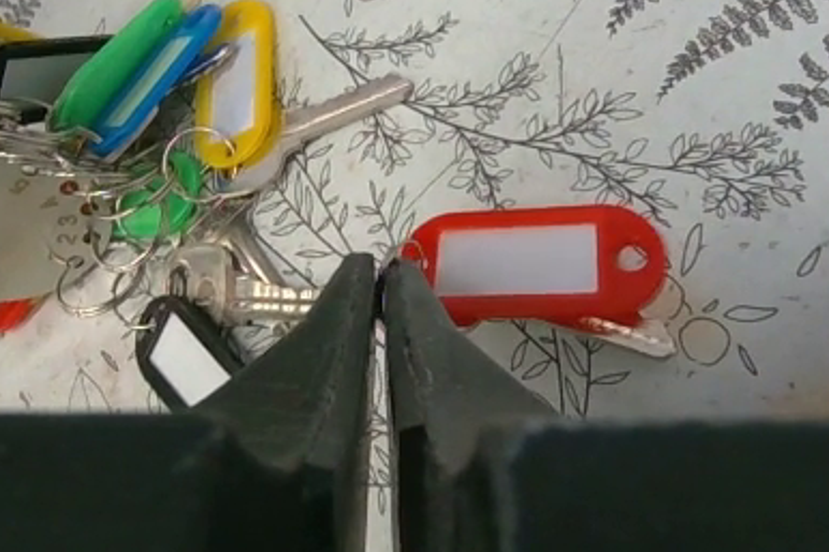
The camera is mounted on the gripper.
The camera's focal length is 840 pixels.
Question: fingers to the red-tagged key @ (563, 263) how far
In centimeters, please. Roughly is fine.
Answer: 3 cm.

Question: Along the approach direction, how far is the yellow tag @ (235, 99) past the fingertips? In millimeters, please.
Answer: Something like 64 mm.

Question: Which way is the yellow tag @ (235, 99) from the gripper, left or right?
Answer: Left, that's it.

